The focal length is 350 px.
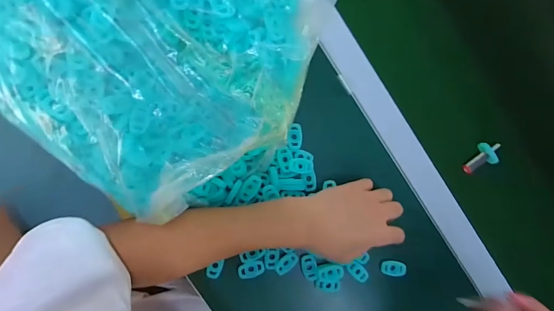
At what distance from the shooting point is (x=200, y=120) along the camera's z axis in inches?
15.06

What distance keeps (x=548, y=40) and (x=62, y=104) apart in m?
0.673

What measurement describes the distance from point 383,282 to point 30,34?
519 millimetres

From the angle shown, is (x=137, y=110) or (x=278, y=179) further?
(x=278, y=179)

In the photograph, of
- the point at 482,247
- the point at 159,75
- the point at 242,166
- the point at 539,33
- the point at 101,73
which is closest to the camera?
the point at 101,73

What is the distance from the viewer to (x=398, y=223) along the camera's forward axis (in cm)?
49.8

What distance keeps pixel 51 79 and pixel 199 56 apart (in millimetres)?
137

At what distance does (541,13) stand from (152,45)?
575 mm

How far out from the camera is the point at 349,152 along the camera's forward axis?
0.496 meters

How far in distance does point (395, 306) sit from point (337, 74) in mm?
340

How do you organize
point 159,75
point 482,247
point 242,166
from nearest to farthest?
1. point 159,75
2. point 242,166
3. point 482,247

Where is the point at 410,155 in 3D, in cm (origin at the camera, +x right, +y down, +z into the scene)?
(17.6, 0.0, 46.3)

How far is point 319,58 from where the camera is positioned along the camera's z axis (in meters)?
0.452

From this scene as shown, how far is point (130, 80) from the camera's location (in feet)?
1.132

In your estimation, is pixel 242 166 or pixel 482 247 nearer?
pixel 242 166

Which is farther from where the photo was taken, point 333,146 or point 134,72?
point 333,146

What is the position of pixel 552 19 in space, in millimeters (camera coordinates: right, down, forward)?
(414, -204, 539)

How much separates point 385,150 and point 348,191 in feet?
0.332

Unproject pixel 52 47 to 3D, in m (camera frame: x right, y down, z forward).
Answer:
(-0.195, -0.094, 0.300)

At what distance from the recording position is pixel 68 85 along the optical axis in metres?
0.312

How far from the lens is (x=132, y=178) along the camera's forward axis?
0.362 metres

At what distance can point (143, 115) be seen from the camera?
0.354m

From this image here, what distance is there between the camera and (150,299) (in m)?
0.456
